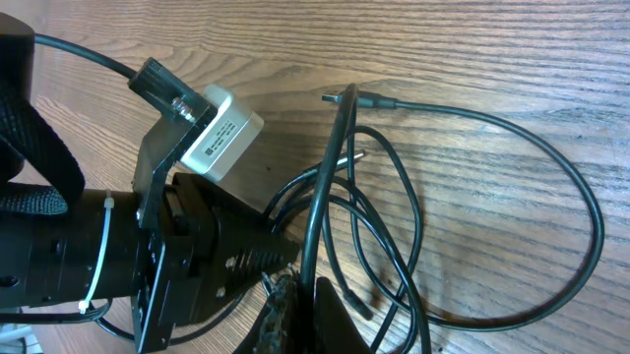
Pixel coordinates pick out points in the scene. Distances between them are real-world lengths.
est. distance pixel (243, 114) to pixel (530, 329): 17.8 centimeters
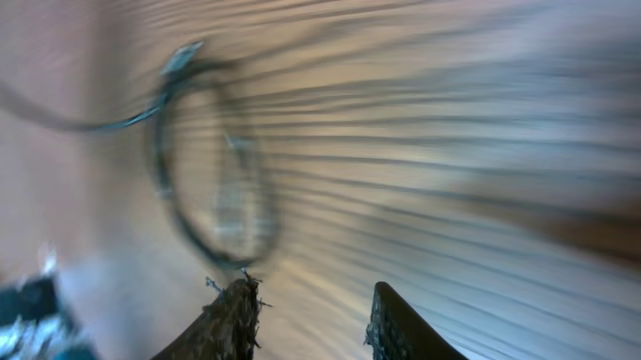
est. distance pixel (394, 249) to pixel (375, 42): 8.3 centimeters
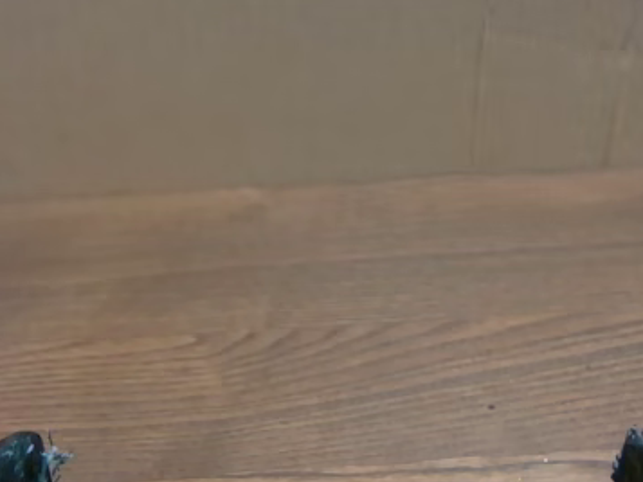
est. distance pixel (53, 153) to pixel (247, 148): 20.0 centimeters
